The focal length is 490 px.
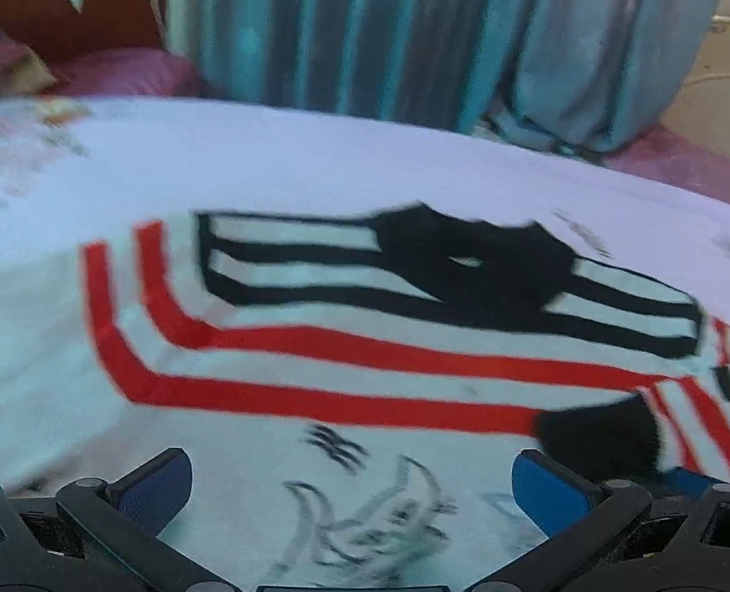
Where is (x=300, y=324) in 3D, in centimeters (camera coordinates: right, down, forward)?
(-3.4, 1.5, 26.3)

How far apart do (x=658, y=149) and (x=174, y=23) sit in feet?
5.117

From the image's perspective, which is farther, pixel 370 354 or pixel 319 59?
pixel 319 59

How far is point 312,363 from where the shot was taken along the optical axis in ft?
0.810

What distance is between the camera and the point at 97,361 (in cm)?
22.3

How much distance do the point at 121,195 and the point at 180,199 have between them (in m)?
0.049

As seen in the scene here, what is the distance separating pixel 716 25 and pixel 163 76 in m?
1.759

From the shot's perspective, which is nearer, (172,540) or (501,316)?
(172,540)

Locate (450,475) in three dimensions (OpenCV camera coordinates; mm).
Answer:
(40, 82, 212)

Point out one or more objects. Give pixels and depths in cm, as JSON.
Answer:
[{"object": "white sheet", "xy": [289, 158], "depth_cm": 39.6}, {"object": "black collar", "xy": [476, 287], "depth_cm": 30.6}]

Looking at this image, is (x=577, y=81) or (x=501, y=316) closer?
(x=501, y=316)

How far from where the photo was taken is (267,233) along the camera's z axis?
1.021 ft

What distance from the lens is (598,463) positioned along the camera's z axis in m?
0.218

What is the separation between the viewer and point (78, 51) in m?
1.273

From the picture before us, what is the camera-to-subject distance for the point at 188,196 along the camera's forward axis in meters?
0.340

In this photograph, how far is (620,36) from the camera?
1.114 m

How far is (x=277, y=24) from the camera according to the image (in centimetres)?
125.7

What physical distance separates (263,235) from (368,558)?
0.206 metres
